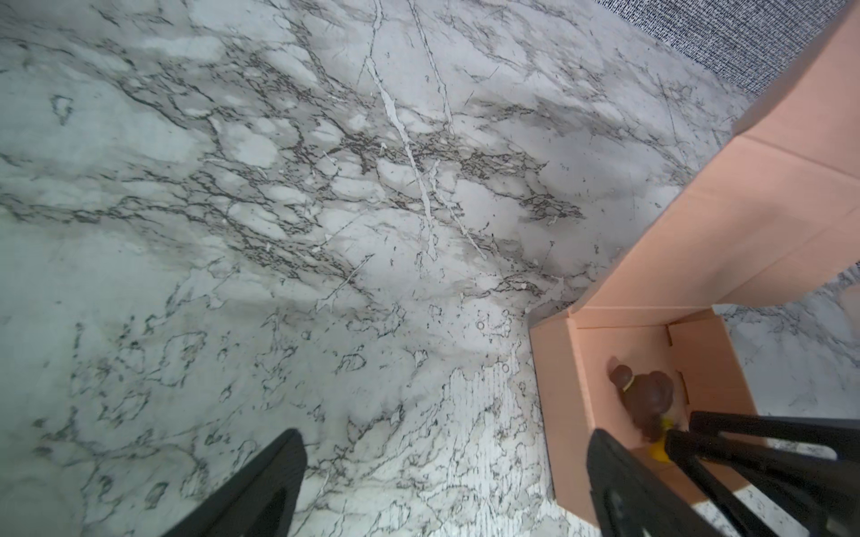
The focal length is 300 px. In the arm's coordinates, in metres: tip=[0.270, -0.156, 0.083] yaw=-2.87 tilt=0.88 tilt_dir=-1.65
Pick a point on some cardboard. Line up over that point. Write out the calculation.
Cardboard: pixel (757, 233)
Where the gripper would land: (386, 420)
Error right in the picture: about 0.163 m
Error up in the picture: about 0.084 m
Picture right, in the arm's axes = (cos(yaw), sin(yaw)) = (cos(-2.87), sin(-2.87)) = (-0.963, -0.268)
Picture up, in the arm's axes = (-sin(yaw), cos(yaw)) = (0.268, -0.963)
Move = error right * picture right + error up * picture up = 0.163 * (-0.963, -0.268) + 0.084 * (0.268, -0.963) = (-0.134, -0.125) m
New position = tip + move = (0.270, -0.156) + (-0.134, -0.125) = (0.136, -0.281) m
Length of the move = sqrt((-0.134)^2 + (-0.125)^2) = 0.183 m
Lined up to begin with (within 0.02 m)? 0.183 >= 0.02, so no
